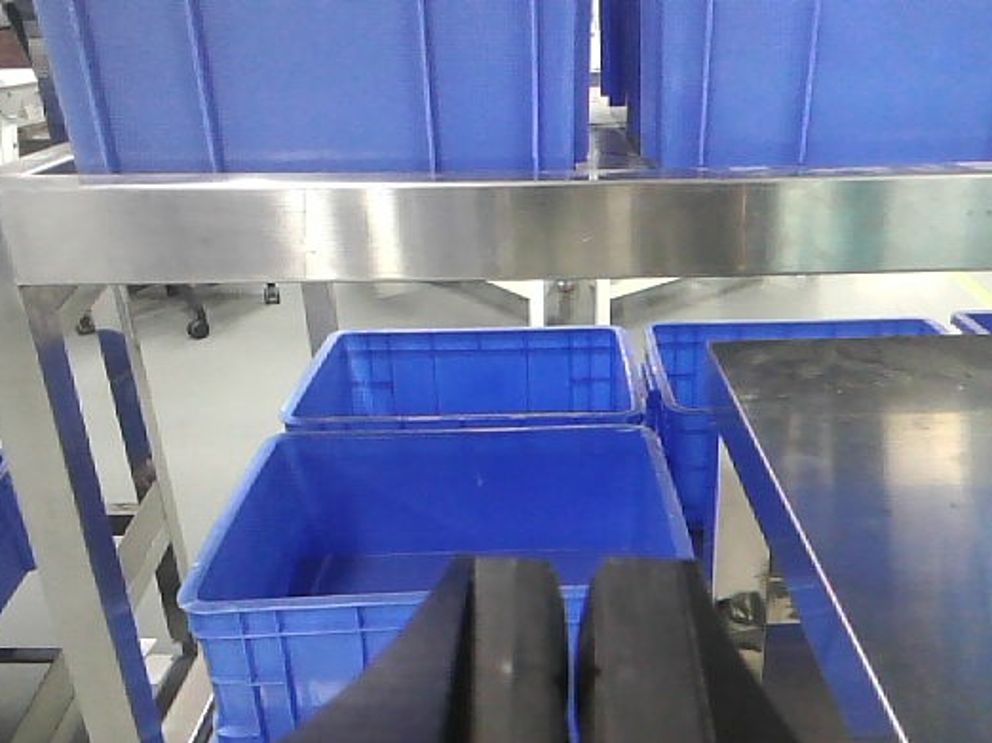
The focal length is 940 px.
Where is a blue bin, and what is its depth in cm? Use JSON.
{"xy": [343, 527], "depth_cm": 105.3}
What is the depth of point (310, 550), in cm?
103.8
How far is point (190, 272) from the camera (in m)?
0.57
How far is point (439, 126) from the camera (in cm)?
58.4
